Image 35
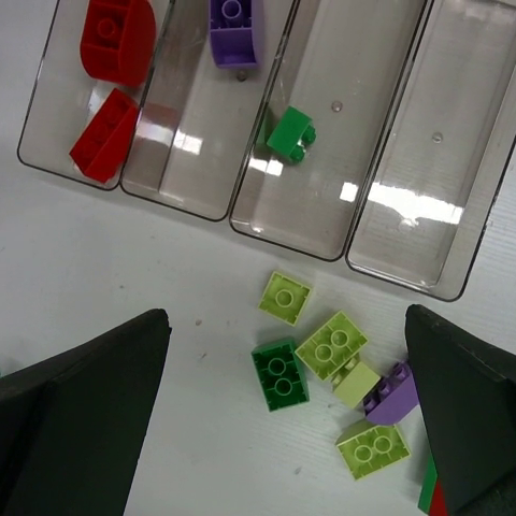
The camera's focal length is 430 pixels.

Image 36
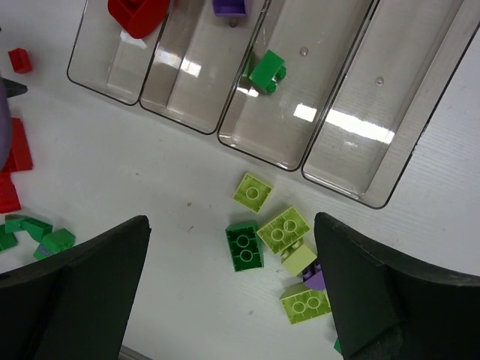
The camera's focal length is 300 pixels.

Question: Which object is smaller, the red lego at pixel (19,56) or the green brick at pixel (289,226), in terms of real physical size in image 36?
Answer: The red lego

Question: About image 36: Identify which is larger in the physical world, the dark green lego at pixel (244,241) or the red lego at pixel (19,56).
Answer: The dark green lego

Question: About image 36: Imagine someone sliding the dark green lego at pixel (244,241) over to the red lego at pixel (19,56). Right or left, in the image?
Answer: Left

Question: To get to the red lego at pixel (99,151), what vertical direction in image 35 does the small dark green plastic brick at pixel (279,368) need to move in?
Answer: Up

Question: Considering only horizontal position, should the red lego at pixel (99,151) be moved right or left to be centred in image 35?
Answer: Right

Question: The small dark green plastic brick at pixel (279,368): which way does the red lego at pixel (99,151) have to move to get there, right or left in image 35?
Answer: Right

